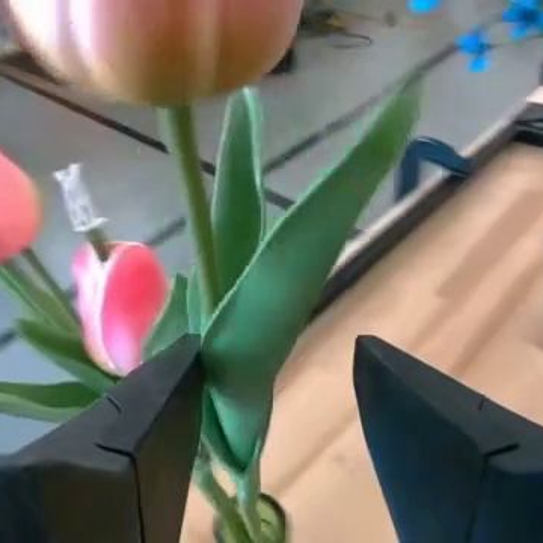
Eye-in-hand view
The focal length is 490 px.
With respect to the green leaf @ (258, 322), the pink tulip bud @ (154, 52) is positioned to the left in the frame.
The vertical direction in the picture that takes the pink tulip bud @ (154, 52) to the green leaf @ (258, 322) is down.
